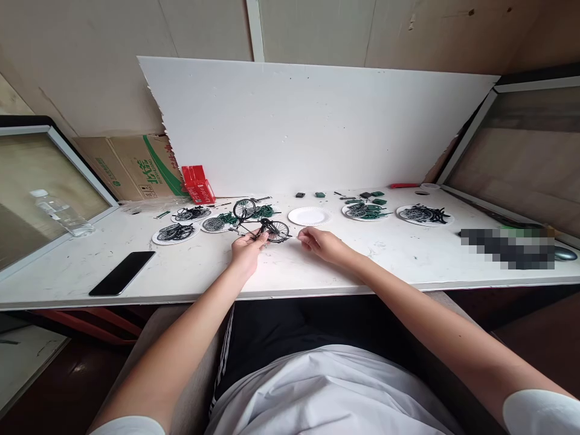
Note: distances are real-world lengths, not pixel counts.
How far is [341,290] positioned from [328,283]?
3.3 centimetres

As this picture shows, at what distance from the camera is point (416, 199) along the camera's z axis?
30.95 inches

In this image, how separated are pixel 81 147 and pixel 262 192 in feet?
2.453

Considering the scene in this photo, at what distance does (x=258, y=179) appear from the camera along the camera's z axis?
0.933 meters

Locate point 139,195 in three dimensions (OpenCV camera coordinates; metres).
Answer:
(-0.717, -0.137, 0.842)

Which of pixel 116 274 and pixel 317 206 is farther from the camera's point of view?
pixel 317 206

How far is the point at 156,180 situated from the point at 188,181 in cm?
17.4

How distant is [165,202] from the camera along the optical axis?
2.371ft

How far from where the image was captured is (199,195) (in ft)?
2.556

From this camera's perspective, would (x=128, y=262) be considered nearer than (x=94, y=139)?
Yes

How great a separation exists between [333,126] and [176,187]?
3.121ft

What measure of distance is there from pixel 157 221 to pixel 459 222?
1.040 m

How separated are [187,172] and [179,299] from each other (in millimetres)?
605

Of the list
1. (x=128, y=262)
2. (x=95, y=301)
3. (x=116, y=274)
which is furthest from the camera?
(x=128, y=262)

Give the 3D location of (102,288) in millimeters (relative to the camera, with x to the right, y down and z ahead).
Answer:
(-444, 223, 409)

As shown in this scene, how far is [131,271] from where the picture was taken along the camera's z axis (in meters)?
0.460

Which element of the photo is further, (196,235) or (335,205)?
(335,205)

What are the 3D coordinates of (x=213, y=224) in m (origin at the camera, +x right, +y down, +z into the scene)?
(-0.266, 0.030, 0.638)

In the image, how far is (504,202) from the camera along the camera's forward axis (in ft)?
2.295

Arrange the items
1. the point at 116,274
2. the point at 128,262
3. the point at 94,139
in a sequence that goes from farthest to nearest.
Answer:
the point at 94,139, the point at 128,262, the point at 116,274

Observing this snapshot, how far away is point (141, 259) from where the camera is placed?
50.5cm

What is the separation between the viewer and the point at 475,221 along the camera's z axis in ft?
2.112

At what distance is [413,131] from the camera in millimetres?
1285
